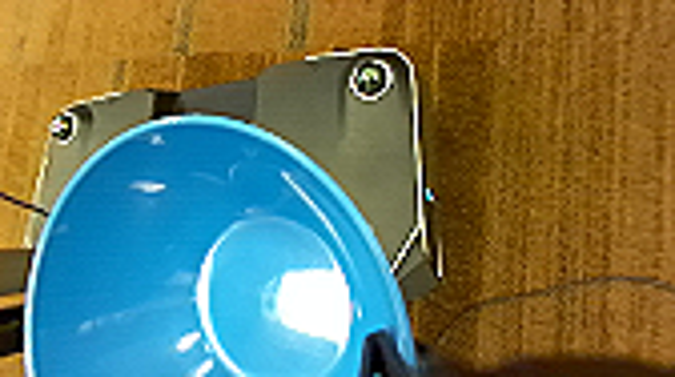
**Which one is less deep in the scene, the blue round plastic bowl at column 210, row 262 or the point at column 584, row 86?
A) the point at column 584, row 86
B) the blue round plastic bowl at column 210, row 262**
B

**Which one is less deep in the scene, the point at column 54, row 202 or the point at column 423, row 174?
A) the point at column 423, row 174
B) the point at column 54, row 202**
A

**Which one is less deep in the scene, the point at column 339, row 82 or the point at column 114, row 122?
A) the point at column 114, row 122
B) the point at column 339, row 82**
B

**Which one is less deep in the scene, the point at column 588, row 118 or the point at column 78, row 302?
A) the point at column 588, row 118
B) the point at column 78, row 302**
B

